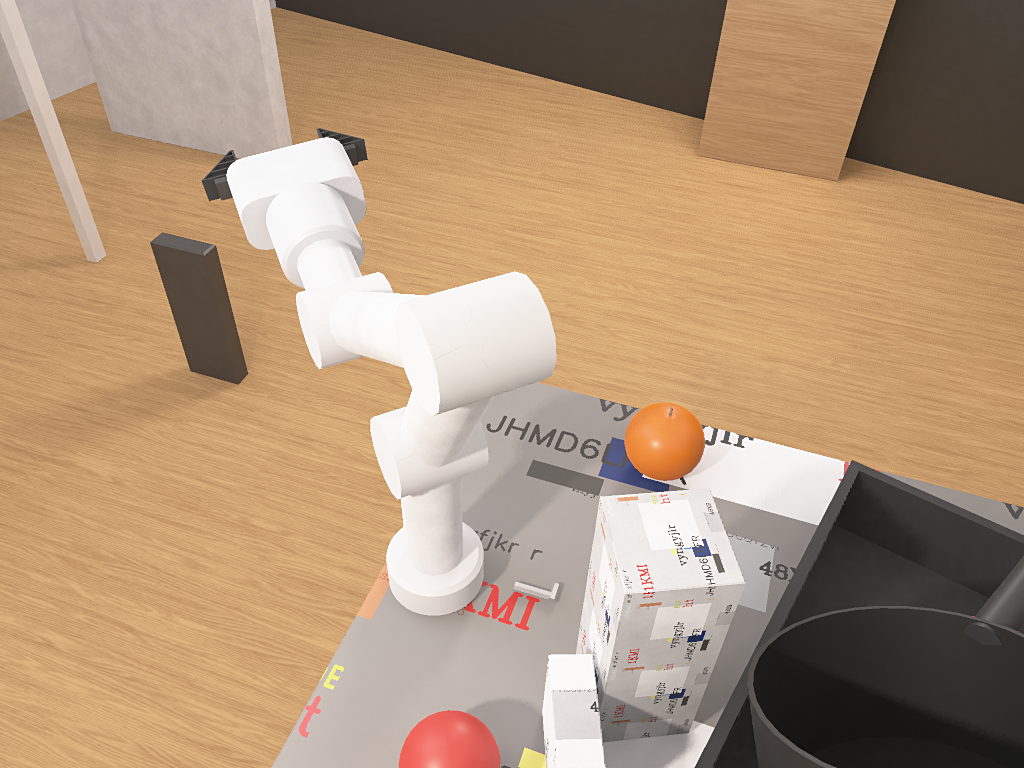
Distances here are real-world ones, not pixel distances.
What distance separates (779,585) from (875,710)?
0.533ft

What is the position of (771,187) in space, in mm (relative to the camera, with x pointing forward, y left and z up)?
(2661, -828, 627)

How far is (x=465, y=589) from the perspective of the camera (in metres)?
0.654

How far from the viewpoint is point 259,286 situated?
2199 millimetres

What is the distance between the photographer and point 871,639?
530 mm

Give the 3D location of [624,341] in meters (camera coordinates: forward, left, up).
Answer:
(2.074, -0.280, 0.106)

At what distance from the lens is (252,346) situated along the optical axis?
202.1 cm

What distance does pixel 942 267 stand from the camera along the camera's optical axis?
2354 millimetres

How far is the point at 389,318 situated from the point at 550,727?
286 mm

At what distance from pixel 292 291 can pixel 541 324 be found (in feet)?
6.170

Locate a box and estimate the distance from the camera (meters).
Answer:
(656,609), 0.480 meters

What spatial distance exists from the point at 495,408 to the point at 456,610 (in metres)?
0.237

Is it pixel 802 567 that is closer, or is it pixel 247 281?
pixel 802 567

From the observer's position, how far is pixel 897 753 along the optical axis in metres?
0.527

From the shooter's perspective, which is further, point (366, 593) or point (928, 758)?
point (366, 593)

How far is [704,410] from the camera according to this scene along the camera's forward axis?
190.1 cm

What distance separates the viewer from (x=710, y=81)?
9.554ft

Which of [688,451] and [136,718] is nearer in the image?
[688,451]
